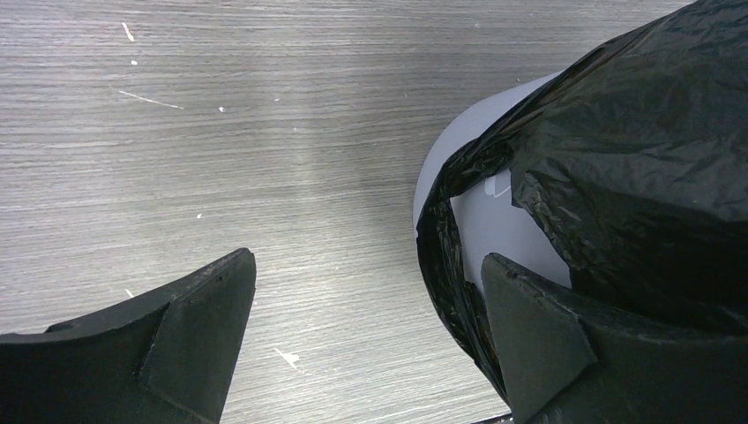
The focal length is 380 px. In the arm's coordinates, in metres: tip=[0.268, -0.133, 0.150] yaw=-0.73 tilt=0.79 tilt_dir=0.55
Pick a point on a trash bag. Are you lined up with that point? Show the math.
Trash bag: pixel (619, 145)
Where the gripper would land if lowered vertically: (318, 216)
Offset right in the image ≈ 0.045 m
Offset up in the image ≈ 0.041 m
Image right, in the arm's axes = (cos(yaw), sin(yaw)) = (cos(-0.73), sin(-0.73)) = (0.745, -0.667)
Image up, in the arm's axes = (-sin(yaw), cos(yaw)) = (0.667, 0.745)
Move = offset right × image right + offset up × image up = 0.045 × (0.745, -0.667) + 0.041 × (0.667, 0.745) = (0.061, 0.001) m
New position = tip + move = (0.268, -0.133) + (0.061, 0.001) = (0.329, -0.132) m
Length of the move = √(0.061² + 0.001²) = 0.061 m
Lined up (within 0.02 m)? 0.061 ≥ 0.02, so no
